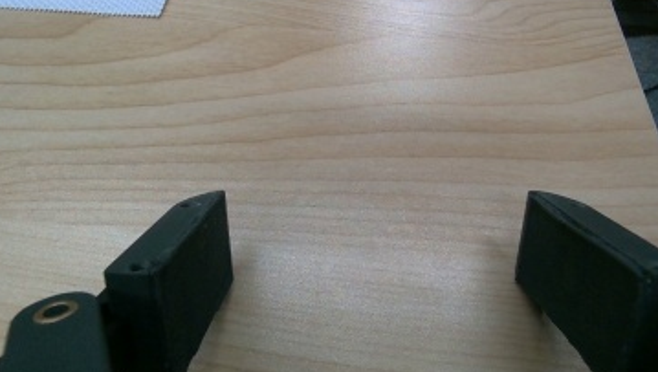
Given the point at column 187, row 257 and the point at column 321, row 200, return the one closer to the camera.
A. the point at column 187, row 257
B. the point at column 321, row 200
A.
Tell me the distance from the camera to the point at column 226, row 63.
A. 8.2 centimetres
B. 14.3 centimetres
B.
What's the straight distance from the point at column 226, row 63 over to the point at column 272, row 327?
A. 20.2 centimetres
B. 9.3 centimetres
B.
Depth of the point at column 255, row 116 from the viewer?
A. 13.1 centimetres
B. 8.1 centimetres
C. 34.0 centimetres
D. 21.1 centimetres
A.
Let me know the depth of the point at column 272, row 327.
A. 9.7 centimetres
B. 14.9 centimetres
A.
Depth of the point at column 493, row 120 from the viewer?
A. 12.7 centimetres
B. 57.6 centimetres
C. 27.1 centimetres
A.
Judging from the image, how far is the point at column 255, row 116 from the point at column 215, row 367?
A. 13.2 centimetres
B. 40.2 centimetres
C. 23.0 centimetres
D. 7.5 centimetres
D.
